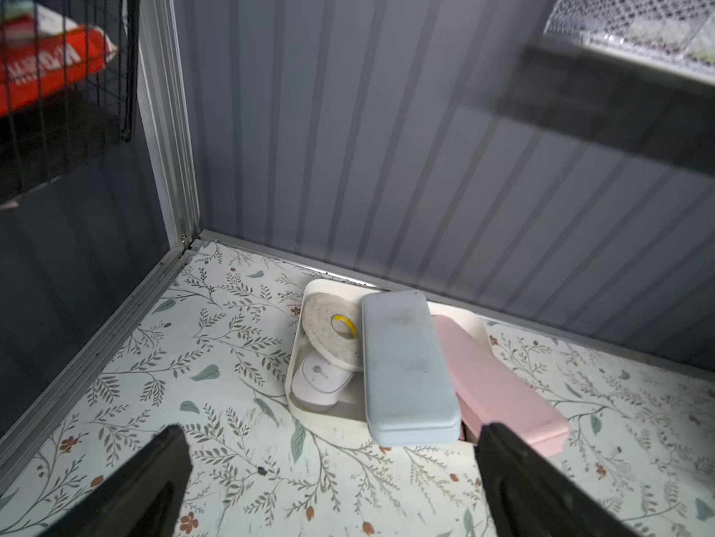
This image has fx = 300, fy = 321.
The picture puts the spot at pixel (635,495) at a depth of 37.6 centimetres.
The direct distance between the white mouse at (320,381) and the grey case at (410,368) works out to 10.1 centimetres.
In the real scene, the spot at pixel (453,83) and the tape roll at (332,328) are separated by 31.4 centimetres, point to point.
The grey case at (410,368) has a depth from the camera of 32.3 centimetres.
In this image, the depth of the tape roll at (332,328) is roughly 38.3 centimetres.
The spot at pixel (635,495) and the spot at pixel (513,217) sit about 33.8 centimetres from each other.
